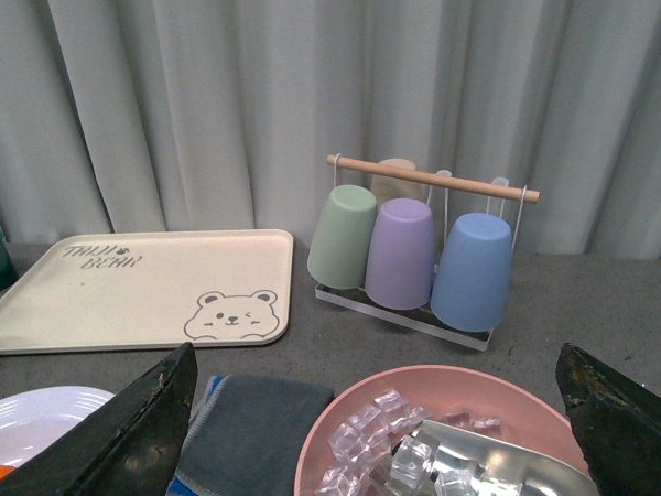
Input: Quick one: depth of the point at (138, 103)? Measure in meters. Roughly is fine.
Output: The depth is 0.61 meters.
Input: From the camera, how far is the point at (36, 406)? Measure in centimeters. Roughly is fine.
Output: Its depth is about 40 centimeters.
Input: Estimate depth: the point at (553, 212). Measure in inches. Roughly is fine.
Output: Looks like 27 inches.
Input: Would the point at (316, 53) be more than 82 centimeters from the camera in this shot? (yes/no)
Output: No.
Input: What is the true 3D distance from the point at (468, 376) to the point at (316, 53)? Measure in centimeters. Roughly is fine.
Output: Approximately 42 centimeters.
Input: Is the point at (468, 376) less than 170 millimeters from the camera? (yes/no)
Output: No.
